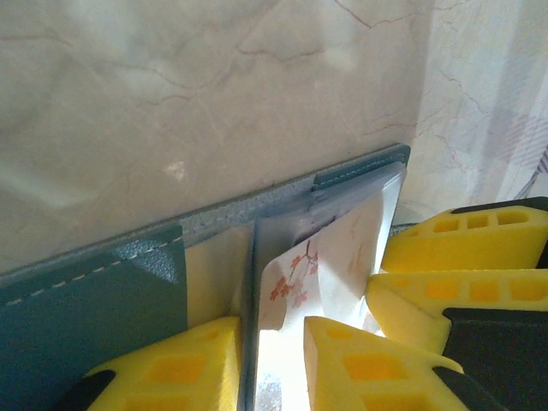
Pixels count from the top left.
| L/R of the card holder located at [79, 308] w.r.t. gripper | Left. |
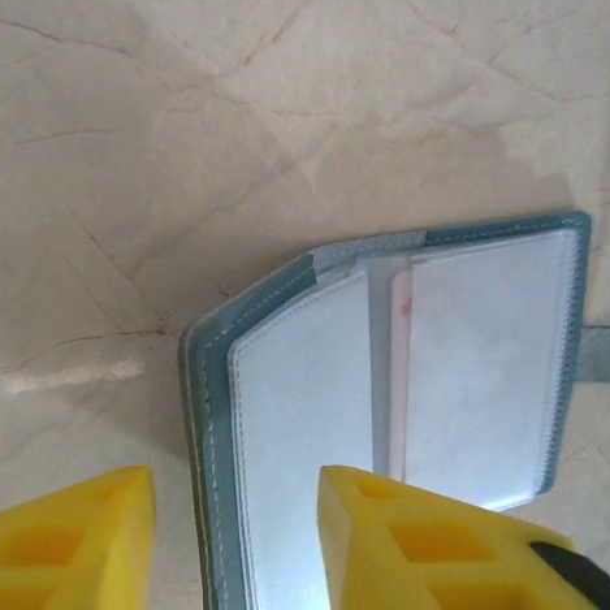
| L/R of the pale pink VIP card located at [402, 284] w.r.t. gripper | Right. |
